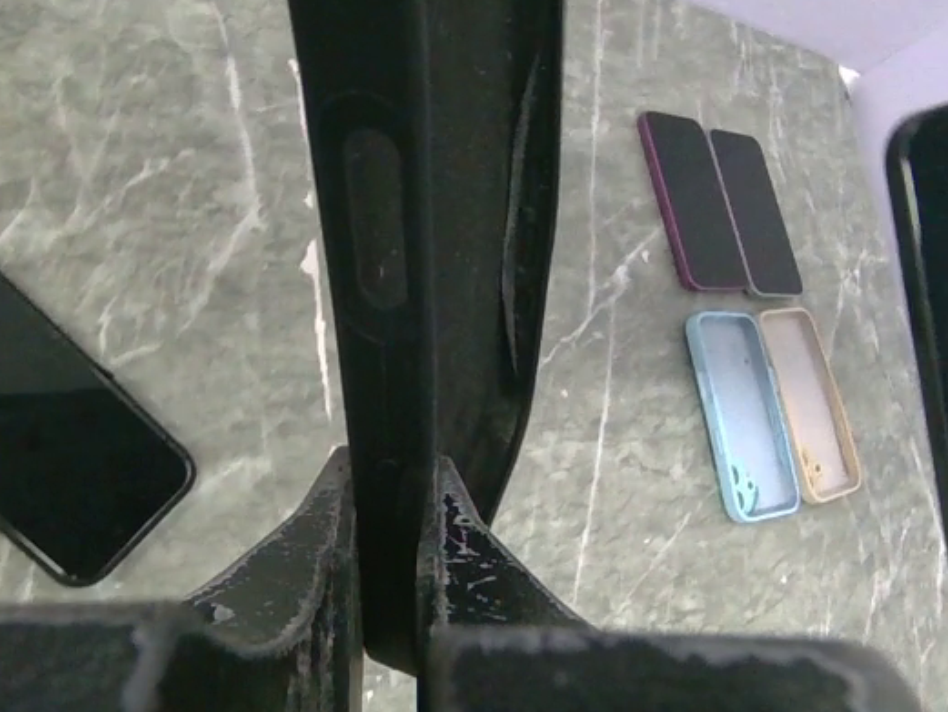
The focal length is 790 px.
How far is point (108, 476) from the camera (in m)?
0.336
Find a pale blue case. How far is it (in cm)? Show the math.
Position in the image: (736, 383)
Edges: (721, 311), (766, 518)
Size in pixels = sqrt((766 - 721)^2 + (518 - 311)^2) = 212 px
Physical size: about 15.4 cm
Distance from the camera = focal length * physical size / size in pixels = 790 * 15.4 / 212 = 57.4 cm
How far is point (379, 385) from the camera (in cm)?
8.6
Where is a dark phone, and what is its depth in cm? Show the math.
Position in the image: (741, 155)
Edges: (735, 133), (778, 296)
Size in pixels = sqrt((778 - 735)^2 + (296 - 133)^2) = 169 px
Physical size: about 14.4 cm
Distance from the camera = focal length * physical size / size in pixels = 790 * 14.4 / 169 = 67.3 cm
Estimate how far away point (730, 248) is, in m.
0.612
